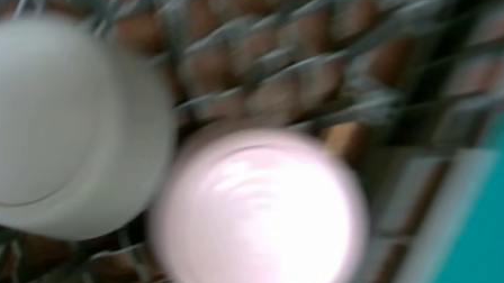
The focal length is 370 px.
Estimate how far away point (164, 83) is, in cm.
25.0
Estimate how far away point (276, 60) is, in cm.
24.7
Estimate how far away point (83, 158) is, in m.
0.15
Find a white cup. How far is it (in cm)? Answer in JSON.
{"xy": [54, 124], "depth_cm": 14.9}
